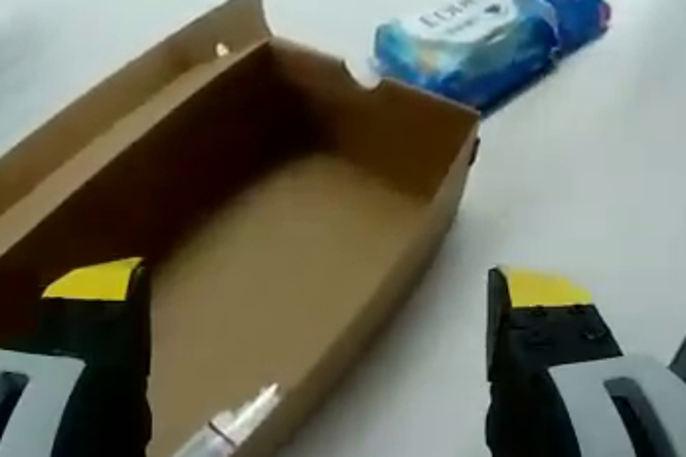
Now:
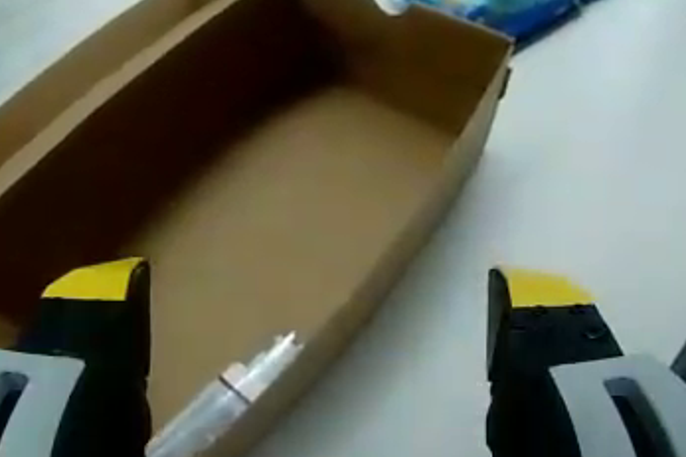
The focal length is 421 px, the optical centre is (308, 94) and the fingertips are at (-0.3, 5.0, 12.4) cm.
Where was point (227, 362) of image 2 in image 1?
[216, 411]
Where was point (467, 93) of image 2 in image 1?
[437, 163]
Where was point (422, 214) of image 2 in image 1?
[396, 275]
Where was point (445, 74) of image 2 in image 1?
[417, 144]
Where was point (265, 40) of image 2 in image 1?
[249, 109]
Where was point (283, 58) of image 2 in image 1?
[266, 125]
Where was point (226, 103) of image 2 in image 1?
[213, 169]
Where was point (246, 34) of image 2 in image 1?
[231, 101]
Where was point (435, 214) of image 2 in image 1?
[411, 273]
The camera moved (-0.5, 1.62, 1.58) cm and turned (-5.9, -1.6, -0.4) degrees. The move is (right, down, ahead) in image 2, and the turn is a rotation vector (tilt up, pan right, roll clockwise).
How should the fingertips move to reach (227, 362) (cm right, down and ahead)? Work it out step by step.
Match in image 1: (216, 411)
Lens distortion: too large to triangulate
Depth by eye ≈ 17.8 cm
Right of the camera ≈ -4.1 cm
Down from the camera ≈ 13.5 cm
From the fingertips = (right, down, depth) − fingertips = (-4.1, 13.5, 17.8) − (-0.3, 5.0, 12.4) = (-3.8, 8.5, 5.4) cm
Between the fingers? no
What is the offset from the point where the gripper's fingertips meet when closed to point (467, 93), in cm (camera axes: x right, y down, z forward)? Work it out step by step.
Match in image 1: (437, 163)
Lens distortion: too large to triangulate
Depth by eye ≈ 23.3 cm
Right of the camera ≈ 9.3 cm
Down from the camera ≈ 0.0 cm
From the fingertips = (right, down, depth) − fingertips = (9.3, 0.0, 23.3) − (-0.3, 5.0, 12.4) = (9.6, -5.0, 10.9) cm
Between the fingers? no
